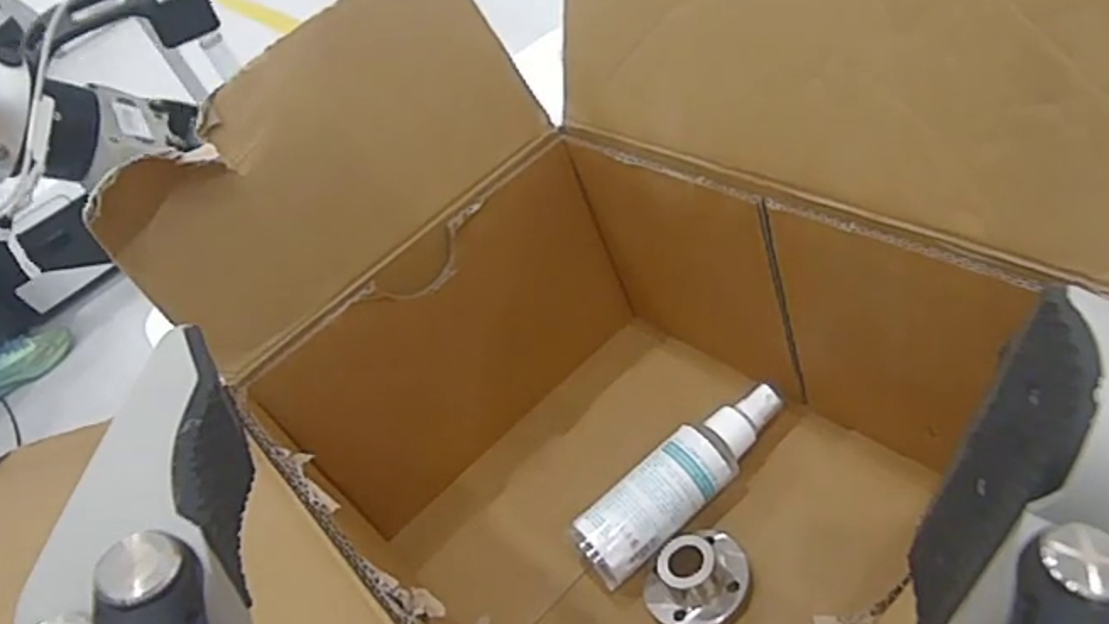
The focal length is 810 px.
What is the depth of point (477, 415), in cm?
50.1
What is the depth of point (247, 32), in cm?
317.9
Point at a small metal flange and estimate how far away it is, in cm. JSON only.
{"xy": [700, 584], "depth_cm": 38.7}
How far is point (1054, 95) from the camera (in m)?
0.261
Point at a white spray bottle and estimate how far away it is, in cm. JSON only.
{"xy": [673, 477], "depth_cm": 42.1}
